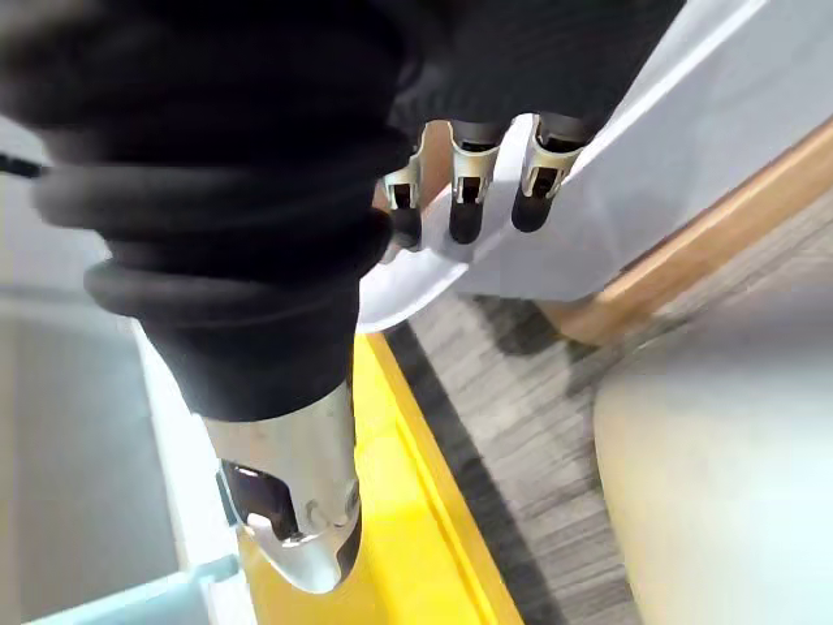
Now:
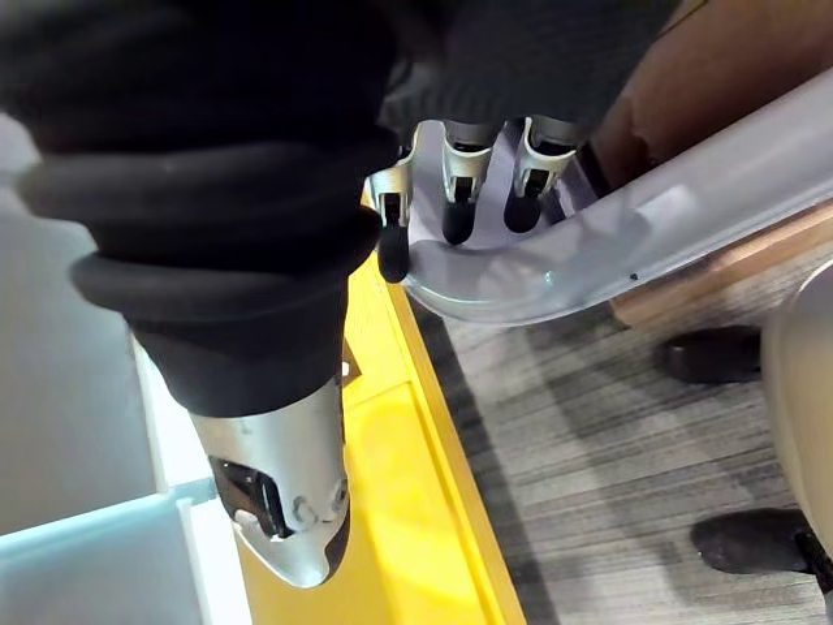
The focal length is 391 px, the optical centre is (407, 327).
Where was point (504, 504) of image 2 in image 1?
[515, 537]
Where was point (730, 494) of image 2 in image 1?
hidden
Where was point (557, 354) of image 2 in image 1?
[538, 377]
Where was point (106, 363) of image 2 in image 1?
[129, 448]
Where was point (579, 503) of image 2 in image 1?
[586, 524]
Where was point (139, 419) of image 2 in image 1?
[162, 499]
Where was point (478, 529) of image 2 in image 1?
[484, 561]
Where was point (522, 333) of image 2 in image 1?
[504, 362]
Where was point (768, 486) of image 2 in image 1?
hidden
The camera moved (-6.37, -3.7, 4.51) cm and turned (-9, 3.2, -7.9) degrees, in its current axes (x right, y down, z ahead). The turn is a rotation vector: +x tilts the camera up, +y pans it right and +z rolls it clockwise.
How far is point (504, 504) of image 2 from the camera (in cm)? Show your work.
Match in image 1: (515, 537)
Lens distortion: small
Without the rotation = (515, 537) rotated by (9, -3.2, 7.9) degrees = (462, 472)
Parallax in x = 462 - 504 = -42 px
Pixels from centre = 462 - 407 = 55 px
Depth = (focal length * move right - pixels from centre * move ahead) / parallax = (391 * (-6.37) - 55 * 4.51) / (-42) = (-2490.67 - 248.05) / (-42) = -2738.72 / (-42) = 65.2 cm
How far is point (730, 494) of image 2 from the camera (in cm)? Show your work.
Match in image 1: hidden, so can't triangulate
Depth: about 50.0 cm
